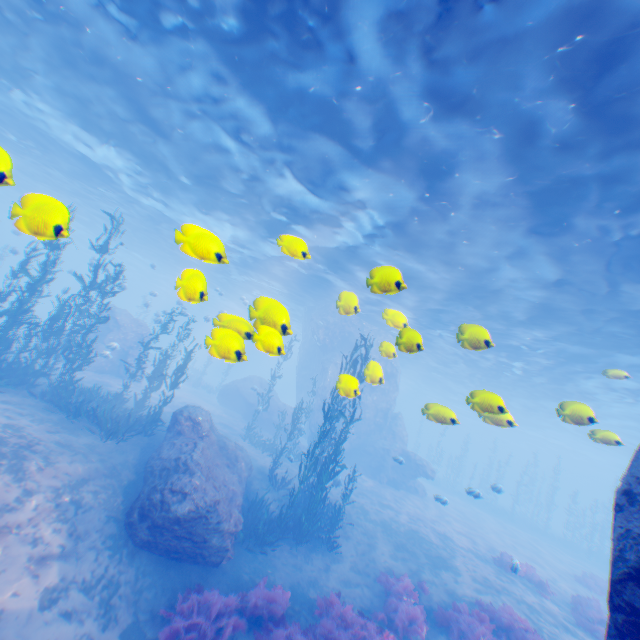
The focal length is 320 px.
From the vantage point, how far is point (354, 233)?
16.9 meters

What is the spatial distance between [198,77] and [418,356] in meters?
32.2

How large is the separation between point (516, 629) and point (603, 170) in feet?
44.9

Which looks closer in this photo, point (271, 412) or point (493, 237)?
point (493, 237)

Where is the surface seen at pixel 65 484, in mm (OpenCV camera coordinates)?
(-6909, 4466, 8688)

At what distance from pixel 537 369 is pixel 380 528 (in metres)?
18.2

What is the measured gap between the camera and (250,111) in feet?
38.5

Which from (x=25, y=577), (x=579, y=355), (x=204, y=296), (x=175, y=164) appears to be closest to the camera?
(x=204, y=296)

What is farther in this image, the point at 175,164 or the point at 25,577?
the point at 175,164

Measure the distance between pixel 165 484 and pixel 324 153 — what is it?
12538mm

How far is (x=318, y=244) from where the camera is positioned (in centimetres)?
1978

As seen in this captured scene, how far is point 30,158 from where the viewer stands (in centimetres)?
2588

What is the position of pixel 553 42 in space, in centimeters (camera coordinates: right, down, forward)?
(484, -576, 664)

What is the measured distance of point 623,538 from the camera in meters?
4.68

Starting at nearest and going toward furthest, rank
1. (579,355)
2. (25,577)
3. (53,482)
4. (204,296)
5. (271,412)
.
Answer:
(204,296) < (25,577) < (53,482) < (579,355) < (271,412)

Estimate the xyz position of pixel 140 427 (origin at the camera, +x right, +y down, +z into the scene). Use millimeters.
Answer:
(-8059, 4826, 14367)

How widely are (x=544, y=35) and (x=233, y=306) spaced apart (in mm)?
52818

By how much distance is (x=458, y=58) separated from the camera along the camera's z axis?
7.57 m

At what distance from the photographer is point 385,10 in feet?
23.8

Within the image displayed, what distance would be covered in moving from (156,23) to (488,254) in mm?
14555

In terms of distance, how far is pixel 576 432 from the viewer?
41.0 meters

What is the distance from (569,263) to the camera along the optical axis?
12.6 metres

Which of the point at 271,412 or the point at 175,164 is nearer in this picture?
the point at 175,164
